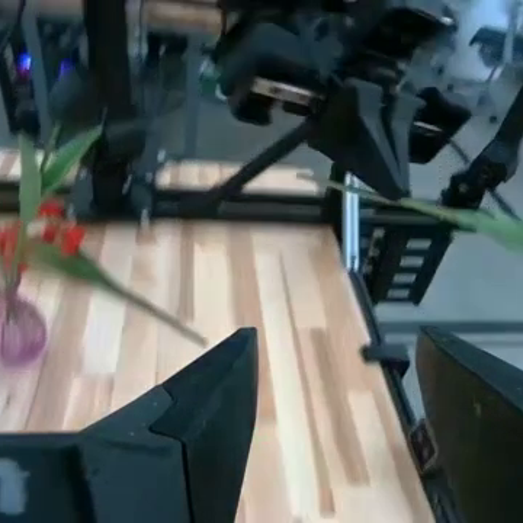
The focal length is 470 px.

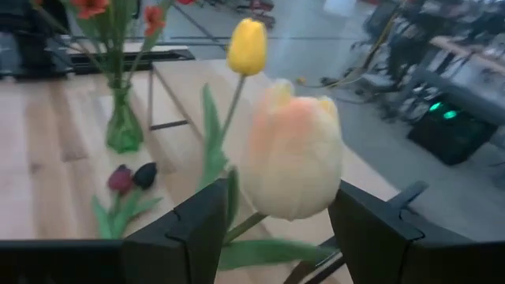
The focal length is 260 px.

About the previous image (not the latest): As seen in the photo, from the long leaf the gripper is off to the right.
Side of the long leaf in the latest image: left.
